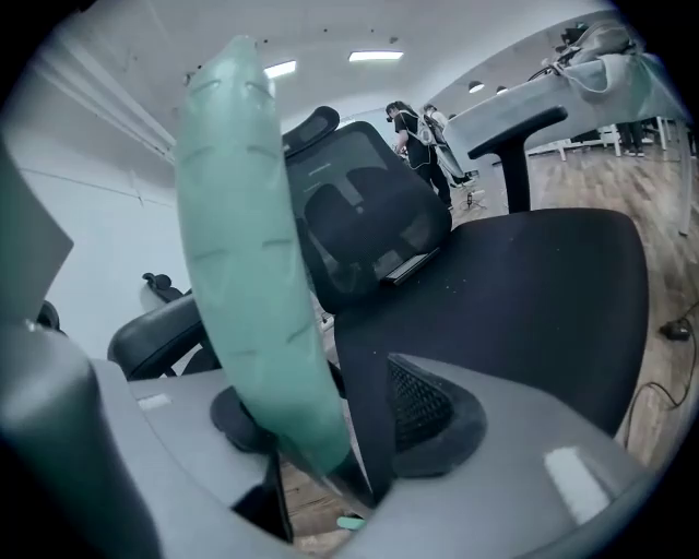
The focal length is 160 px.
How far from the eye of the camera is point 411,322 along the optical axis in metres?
0.251

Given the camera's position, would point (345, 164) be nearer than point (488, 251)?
No

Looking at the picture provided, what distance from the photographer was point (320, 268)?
17.29 inches

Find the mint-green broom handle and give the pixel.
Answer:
(246, 252)

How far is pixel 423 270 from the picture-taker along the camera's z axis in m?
0.383

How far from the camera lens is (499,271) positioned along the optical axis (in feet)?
0.673

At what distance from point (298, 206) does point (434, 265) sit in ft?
1.342

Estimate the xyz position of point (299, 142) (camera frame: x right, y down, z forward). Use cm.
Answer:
(-18.7, -51.2, 52.9)

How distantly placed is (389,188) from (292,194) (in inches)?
11.90

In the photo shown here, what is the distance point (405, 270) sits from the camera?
1.363 ft

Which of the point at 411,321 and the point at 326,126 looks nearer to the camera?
the point at 411,321

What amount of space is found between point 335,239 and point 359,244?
2.68 inches

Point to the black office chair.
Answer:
(513, 294)

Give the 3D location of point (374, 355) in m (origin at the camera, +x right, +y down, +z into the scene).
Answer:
(0.039, 0.121, 0.230)

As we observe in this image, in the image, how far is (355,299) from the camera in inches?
18.00

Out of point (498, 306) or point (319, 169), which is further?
point (319, 169)

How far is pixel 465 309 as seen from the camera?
20.0 cm

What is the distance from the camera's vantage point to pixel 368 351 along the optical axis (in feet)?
0.801
